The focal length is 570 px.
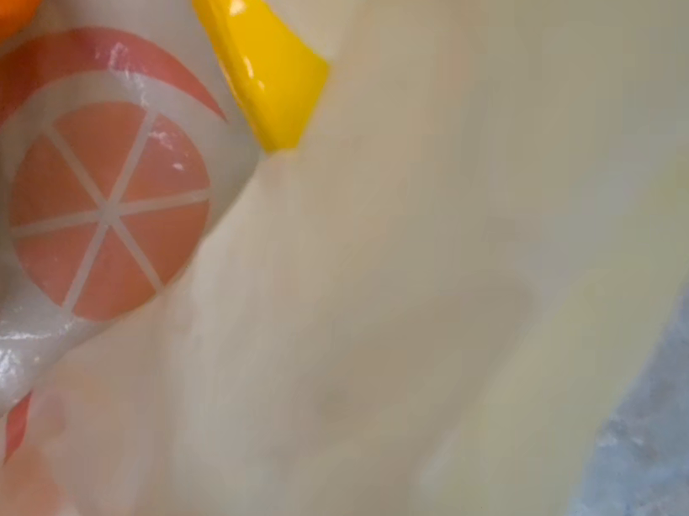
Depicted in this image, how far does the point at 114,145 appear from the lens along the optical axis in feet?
0.387

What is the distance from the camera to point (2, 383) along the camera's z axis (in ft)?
0.371

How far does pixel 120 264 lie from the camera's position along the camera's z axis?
4.79 inches

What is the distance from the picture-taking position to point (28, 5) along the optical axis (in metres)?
0.086

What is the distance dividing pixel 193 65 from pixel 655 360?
0.487 ft

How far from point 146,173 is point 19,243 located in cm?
3.2

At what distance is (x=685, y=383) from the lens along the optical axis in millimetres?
197

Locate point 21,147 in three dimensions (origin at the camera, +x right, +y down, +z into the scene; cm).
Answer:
(-7.0, -2.3, 10.9)

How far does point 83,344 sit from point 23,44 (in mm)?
64

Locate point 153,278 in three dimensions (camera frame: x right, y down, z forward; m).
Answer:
(-0.044, 0.005, 0.125)

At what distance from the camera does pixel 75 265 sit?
4.61 inches

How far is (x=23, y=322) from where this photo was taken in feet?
0.373

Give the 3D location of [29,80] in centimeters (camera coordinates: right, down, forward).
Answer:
(-6.8, -3.6, 10.8)

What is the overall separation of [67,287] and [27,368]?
2.0cm

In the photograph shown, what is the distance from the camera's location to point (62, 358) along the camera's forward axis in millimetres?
118

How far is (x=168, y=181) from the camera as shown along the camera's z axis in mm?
124
